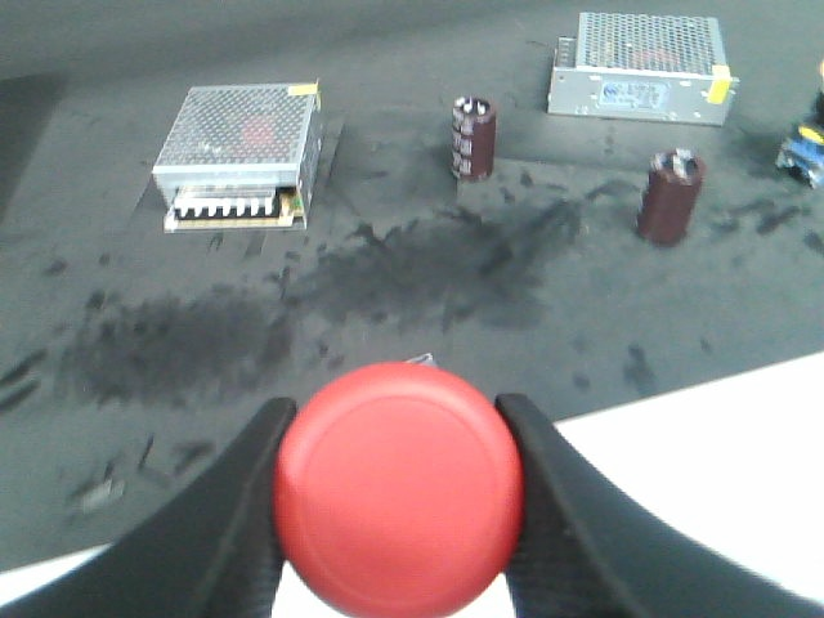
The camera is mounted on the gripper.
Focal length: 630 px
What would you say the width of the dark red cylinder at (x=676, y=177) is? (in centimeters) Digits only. 2.7
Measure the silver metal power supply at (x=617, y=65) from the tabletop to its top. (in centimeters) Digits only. 4.1
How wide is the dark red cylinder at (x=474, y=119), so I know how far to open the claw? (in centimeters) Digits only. 2.9
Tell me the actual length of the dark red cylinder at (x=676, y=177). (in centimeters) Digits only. 5.7
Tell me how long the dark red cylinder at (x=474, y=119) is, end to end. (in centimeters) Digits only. 5.6
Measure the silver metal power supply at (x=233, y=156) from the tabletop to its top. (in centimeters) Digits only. 4.0
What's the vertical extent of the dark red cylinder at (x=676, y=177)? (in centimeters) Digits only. 5.1
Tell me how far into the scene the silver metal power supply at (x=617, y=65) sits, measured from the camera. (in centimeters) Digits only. 47.9
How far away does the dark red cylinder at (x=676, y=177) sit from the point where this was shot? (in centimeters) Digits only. 36.4
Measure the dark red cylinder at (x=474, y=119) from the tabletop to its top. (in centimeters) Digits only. 5.1
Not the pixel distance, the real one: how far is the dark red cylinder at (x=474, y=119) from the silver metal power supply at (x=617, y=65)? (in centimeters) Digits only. 13.9
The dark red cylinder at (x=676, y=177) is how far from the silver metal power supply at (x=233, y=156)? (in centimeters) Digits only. 27.6
